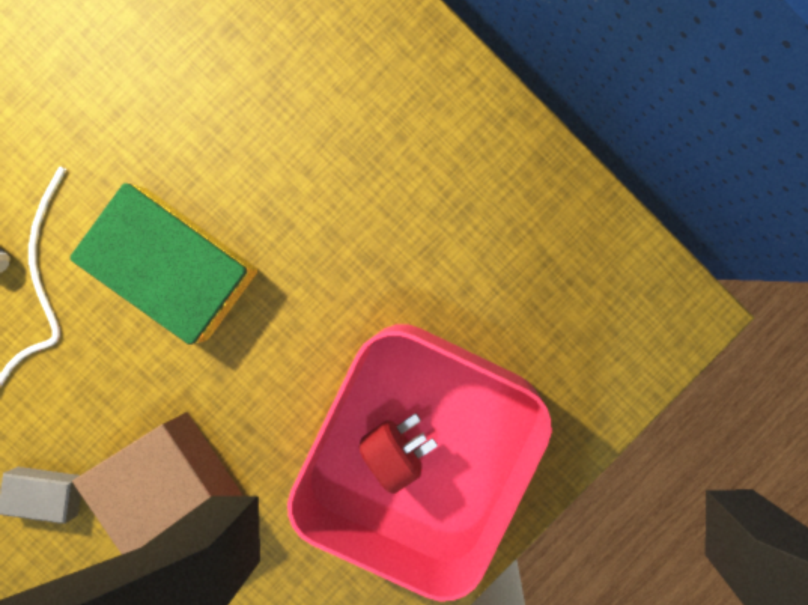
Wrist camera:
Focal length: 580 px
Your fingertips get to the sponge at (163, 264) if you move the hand 219 mm left, 49 mm up and 293 mm forward.
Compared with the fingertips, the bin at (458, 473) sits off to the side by 17 mm left.
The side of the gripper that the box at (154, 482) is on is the left.
